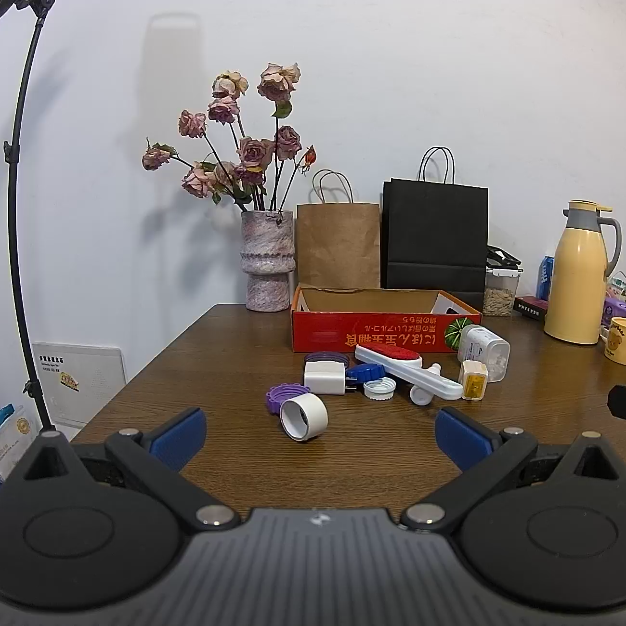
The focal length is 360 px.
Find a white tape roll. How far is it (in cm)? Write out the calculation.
Location: (303, 413)
Edge pixels: (297, 396), (311, 438)
Span in pixels = sqrt((311 - 297)**2 + (438 - 396)**2) = 44 px
Actual span ~ 4.2 cm
Depth = focal length * actual span / span in pixels = 360 * 4.2 / 44 = 34.4 cm
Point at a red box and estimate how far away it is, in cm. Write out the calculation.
Location: (421, 320)
Edge pixels: (292, 319), (469, 323)
Span in pixels = sqrt((469 - 292)**2 + (323 - 319)**2) = 177 px
Actual span ~ 29.9 cm
Depth = focal length * actual span / span in pixels = 360 * 29.9 / 177 = 60.8 cm
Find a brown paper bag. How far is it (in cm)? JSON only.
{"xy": [338, 235], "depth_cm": 84.6}
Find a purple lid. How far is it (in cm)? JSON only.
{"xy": [271, 394], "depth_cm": 40.1}
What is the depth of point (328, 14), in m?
0.727
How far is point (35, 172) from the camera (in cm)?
83.2
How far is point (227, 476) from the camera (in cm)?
28.9
